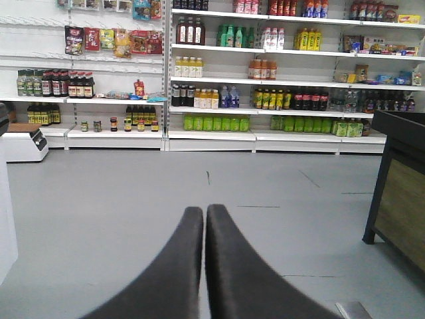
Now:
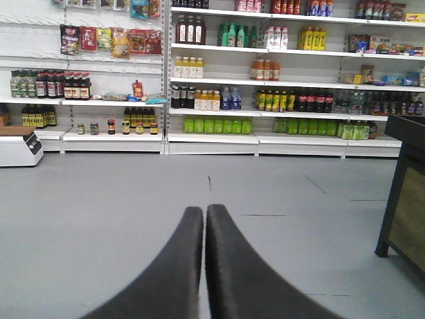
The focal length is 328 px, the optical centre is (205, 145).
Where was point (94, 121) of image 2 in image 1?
[97, 119]
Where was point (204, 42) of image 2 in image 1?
[203, 42]
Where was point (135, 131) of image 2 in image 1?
[136, 129]
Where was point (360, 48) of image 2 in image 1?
[354, 48]
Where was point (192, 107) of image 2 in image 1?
[192, 105]
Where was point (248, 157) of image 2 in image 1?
[245, 154]
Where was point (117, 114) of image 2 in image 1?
[120, 112]
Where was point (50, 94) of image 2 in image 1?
[55, 92]
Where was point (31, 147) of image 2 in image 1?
[37, 143]
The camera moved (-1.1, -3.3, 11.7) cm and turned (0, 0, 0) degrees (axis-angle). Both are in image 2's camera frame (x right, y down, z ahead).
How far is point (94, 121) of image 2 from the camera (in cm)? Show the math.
Match in image 1: (97, 119)
Lens distortion: small
Corrected for the turn = (97, 119) rotated by (0, 0, 0) degrees = (97, 119)
Parallax in x = 97 - 94 = 3 px, too small to triangulate
Depth: about 324.7 cm
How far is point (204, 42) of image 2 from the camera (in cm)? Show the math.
Match in image 1: (203, 42)
Lens distortion: small
Corrected for the turn = (203, 42) rotated by (0, 0, 0) degrees = (203, 42)
Parallax in x = 203 - 204 = -1 px, too small to triangulate
Depth: about 299.1 cm
